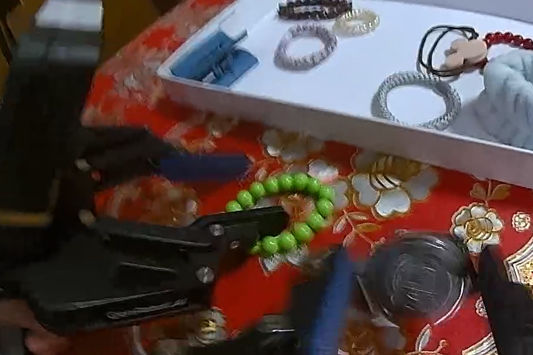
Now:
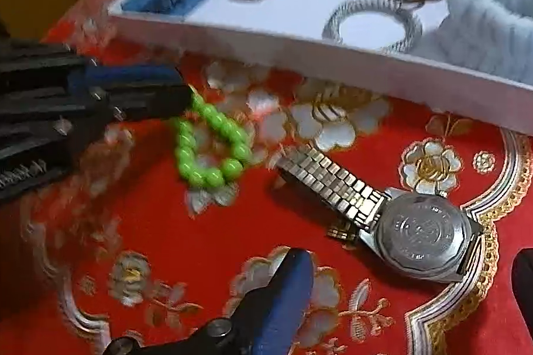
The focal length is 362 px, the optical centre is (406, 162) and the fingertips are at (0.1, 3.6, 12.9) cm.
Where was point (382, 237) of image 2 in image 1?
[443, 290]
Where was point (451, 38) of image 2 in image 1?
[488, 111]
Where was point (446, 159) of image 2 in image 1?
[489, 221]
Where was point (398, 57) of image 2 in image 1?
[444, 134]
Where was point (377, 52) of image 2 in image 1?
[425, 130]
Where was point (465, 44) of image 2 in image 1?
[500, 118]
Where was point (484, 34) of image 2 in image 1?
[518, 111]
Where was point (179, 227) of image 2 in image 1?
[254, 284]
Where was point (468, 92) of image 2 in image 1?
[506, 163]
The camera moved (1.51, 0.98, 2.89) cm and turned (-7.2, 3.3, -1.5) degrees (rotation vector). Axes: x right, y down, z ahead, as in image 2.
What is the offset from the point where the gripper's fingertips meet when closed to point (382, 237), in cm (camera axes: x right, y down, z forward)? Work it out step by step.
Match in image 1: (443, 290)
Lens distortion: too large to triangulate
Depth by eye ≈ 13.3 cm
Right of the camera = (x − centre x) × depth / focal length = (382 − 406) × 13.3 / 362 = -0.9 cm
Down from the camera = (y − centre y) × depth / focal length = (237 − 162) × 13.3 / 362 = 2.8 cm
Offset = (right, down, depth) − fingertips = (-0.9, 2.8, 13.3) − (0.1, 3.6, 12.9) = (-1.0, -0.8, 0.4) cm
Is that point where the fingertips would close? maybe
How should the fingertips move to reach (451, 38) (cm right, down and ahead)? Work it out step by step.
Match in image 1: (488, 111)
Lens distortion: too large to triangulate
Depth by eye ≈ 18.7 cm
Right of the camera ≈ 2.5 cm
Down from the camera ≈ -6.8 cm
Offset = (right, down, depth) − fingertips = (2.5, -6.8, 18.7) − (0.1, 3.6, 12.9) = (2.4, -10.4, 5.8) cm
Is that point where the fingertips would close? no
